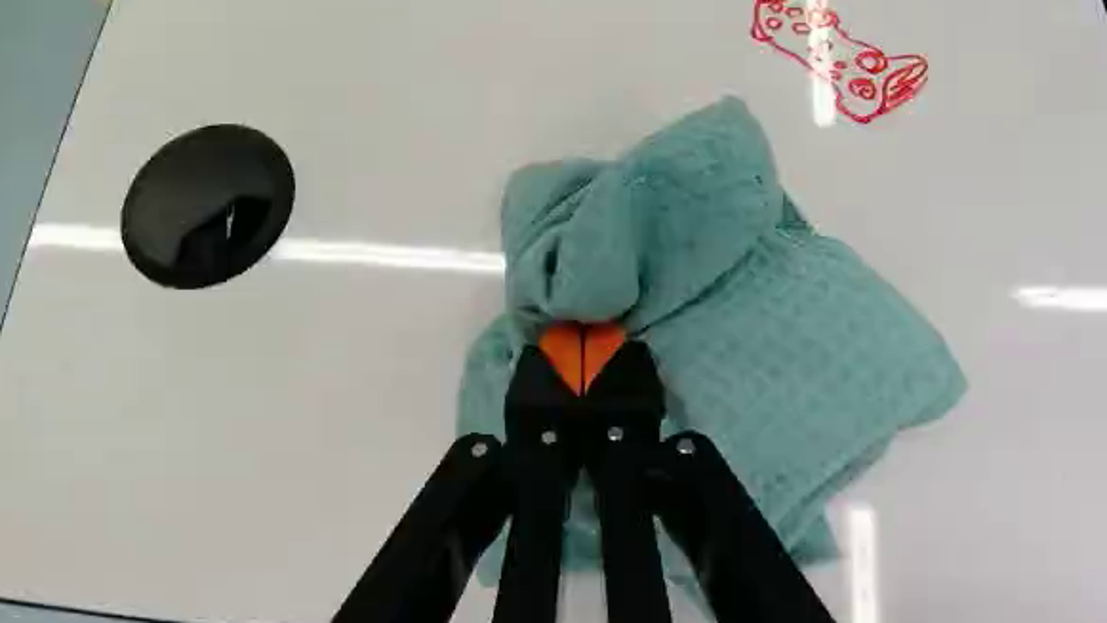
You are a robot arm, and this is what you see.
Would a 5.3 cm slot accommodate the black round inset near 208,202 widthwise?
no
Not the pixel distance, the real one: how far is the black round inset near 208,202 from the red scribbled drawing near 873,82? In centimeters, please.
35.7 cm
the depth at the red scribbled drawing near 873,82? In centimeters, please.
24.4 cm
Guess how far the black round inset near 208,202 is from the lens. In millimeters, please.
230 mm
